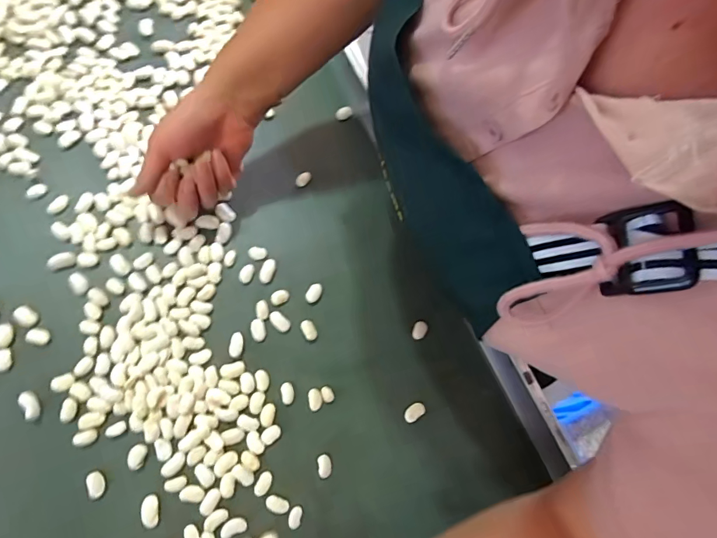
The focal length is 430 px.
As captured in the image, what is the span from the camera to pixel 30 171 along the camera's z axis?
0.425 m

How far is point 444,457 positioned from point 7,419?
404 mm

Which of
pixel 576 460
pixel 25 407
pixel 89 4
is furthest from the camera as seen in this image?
pixel 89 4

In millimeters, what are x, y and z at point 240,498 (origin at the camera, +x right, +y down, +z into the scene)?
(-110, 212, 374)

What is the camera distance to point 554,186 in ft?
0.765

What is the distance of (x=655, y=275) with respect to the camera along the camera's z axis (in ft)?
0.644

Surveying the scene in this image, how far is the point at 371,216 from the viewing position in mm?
490

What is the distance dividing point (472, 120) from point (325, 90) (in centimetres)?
31.8

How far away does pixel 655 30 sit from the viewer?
19.4 cm

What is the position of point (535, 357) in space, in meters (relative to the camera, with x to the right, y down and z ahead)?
(0.113, 0.058, 0.276)

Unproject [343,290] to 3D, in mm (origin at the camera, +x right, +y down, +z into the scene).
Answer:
(-18, 25, 463)

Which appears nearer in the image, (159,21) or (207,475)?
(207,475)

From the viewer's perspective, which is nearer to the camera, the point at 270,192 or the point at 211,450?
the point at 211,450

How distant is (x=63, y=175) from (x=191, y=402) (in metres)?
0.270

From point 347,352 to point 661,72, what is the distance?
13.08 inches

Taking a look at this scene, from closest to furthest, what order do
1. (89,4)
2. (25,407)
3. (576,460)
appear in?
(25,407) → (576,460) → (89,4)

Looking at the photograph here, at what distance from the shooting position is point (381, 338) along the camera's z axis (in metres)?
0.457

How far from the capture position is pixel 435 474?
0.417m

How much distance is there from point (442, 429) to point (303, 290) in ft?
0.669

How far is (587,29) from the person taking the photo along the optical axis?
19.0 centimetres

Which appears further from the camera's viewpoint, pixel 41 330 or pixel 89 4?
pixel 89 4

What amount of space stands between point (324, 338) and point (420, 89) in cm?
25.8

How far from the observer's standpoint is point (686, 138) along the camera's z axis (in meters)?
0.176
